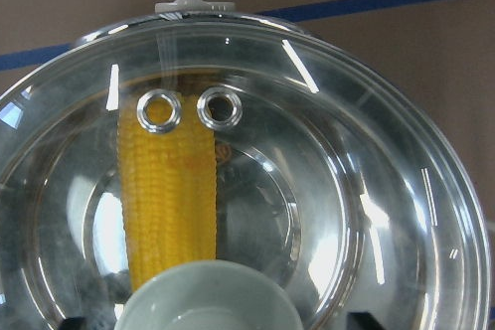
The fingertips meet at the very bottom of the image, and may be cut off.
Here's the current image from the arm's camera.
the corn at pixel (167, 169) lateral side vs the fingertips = left
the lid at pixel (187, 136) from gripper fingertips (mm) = 91
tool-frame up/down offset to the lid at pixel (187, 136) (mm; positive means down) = -63
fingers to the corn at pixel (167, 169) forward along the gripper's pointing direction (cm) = 7
